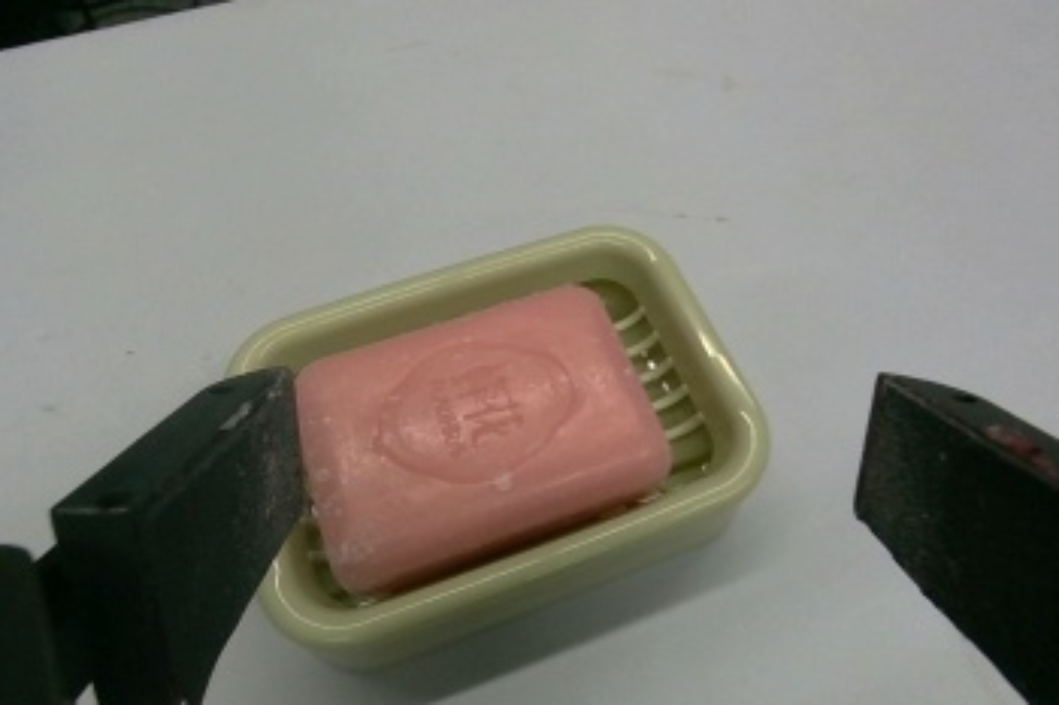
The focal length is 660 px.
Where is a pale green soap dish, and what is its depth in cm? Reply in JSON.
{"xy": [364, 633], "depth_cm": 13.5}
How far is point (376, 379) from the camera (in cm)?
14.6
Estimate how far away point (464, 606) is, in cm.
14.0
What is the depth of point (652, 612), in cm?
16.5
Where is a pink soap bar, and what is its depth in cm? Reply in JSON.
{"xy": [485, 437], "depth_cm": 14.0}
